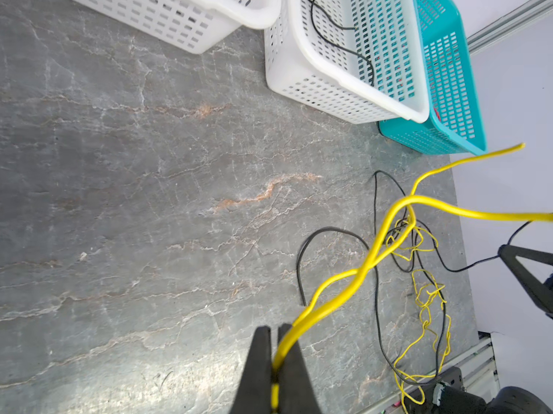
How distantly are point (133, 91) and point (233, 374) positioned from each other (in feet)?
0.91

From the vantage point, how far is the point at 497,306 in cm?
63.6

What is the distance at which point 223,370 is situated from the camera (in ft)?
0.81

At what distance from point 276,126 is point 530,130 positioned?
0.68 m

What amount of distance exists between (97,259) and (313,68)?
26.2 centimetres

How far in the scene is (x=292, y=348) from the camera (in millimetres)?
81

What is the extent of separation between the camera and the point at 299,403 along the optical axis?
0.06 meters

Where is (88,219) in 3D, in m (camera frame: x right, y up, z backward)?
(-0.153, -0.009, -0.198)

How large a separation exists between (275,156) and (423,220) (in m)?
0.39

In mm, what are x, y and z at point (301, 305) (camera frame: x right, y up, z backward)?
(31, -113, -312)

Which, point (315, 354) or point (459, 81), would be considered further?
point (459, 81)

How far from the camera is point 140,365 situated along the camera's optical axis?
8.10 inches

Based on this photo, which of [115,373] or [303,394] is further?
[115,373]

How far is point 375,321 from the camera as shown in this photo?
1.288 ft

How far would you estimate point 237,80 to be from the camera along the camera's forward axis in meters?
0.31

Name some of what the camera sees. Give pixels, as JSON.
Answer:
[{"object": "yellow cable", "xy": [364, 269]}]

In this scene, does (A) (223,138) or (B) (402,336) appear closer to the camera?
(A) (223,138)

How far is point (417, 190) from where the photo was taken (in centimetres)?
54.2
